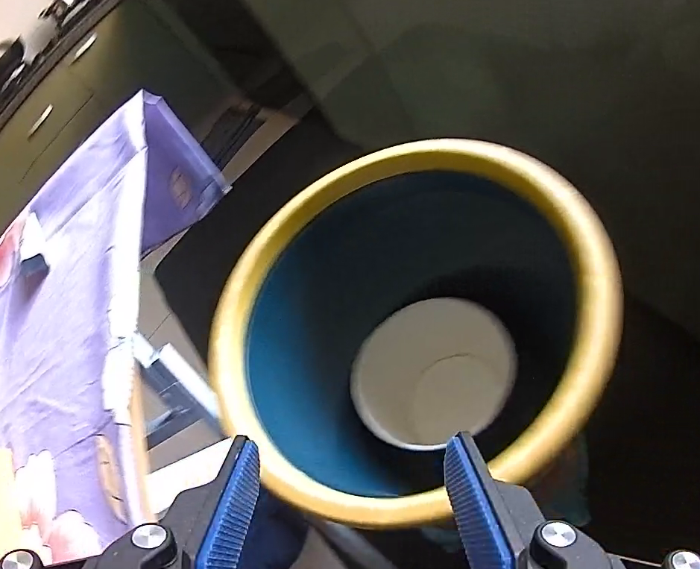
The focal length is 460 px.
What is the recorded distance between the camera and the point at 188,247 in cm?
156.4

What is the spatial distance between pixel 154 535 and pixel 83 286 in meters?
0.35

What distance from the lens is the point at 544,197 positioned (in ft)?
0.84

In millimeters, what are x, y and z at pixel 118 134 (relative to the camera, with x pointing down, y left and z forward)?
(-173, 255, 446)

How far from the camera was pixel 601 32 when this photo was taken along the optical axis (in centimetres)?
37.3

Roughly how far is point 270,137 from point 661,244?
1.40 m

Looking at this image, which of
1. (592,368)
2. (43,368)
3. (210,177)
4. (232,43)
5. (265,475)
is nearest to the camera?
(592,368)

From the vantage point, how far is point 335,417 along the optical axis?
1.167 feet

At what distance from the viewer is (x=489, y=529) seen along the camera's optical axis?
0.07 m

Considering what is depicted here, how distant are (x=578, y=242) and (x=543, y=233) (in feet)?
0.14

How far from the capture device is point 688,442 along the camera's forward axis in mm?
622

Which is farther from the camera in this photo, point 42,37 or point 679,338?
point 42,37

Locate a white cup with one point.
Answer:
(432,371)

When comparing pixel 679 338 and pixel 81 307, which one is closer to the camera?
pixel 81 307

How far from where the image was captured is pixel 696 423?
2.064ft

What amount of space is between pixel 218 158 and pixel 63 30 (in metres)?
0.96

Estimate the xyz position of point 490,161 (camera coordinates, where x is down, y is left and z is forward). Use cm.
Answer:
(-8.2, -9.1, 28.4)

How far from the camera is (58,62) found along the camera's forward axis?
139.2 centimetres
